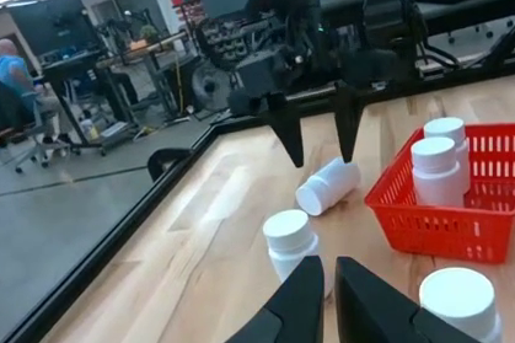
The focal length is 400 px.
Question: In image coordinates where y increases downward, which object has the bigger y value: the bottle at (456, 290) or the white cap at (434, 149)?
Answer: the bottle

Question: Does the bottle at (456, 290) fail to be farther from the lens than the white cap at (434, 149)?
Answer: yes

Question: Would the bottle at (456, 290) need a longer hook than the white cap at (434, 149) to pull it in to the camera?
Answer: no

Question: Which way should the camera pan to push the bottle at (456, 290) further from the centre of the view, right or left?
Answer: left

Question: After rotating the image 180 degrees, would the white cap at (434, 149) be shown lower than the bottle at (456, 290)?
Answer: yes

